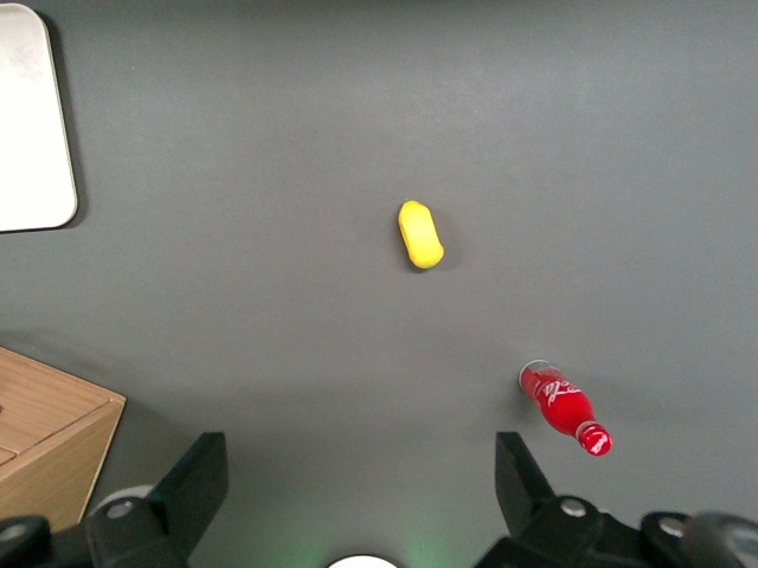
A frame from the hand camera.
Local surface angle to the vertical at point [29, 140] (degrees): 89
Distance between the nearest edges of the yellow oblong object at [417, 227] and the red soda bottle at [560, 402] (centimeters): 18.7
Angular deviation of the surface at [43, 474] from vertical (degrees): 4
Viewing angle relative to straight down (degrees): 8
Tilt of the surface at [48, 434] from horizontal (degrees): 87
